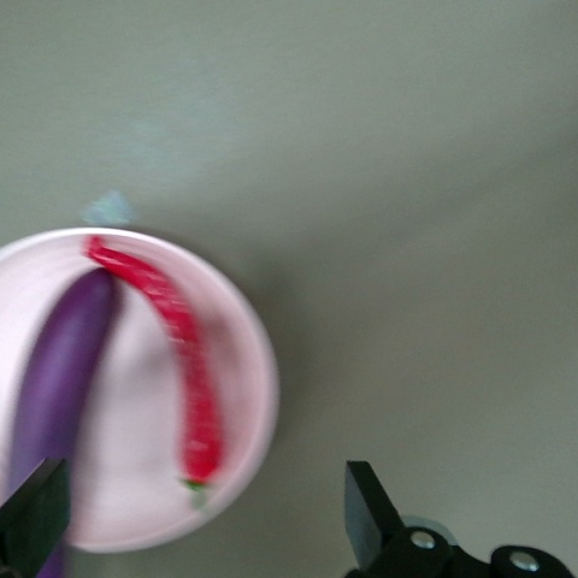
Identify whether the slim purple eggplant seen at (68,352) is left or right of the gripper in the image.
left
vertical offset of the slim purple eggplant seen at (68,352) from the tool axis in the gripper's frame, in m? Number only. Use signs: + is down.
-0.023
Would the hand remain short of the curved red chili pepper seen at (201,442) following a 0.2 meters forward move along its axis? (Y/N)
N.
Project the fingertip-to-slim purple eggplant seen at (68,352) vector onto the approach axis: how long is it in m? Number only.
0.090
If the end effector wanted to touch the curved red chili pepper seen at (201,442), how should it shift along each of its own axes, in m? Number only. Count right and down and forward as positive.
-0.011, 0.032, 0.102
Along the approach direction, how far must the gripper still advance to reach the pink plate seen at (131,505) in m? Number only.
0.126
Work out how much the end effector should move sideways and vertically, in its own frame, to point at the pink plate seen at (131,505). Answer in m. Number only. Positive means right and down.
-0.058, 0.084
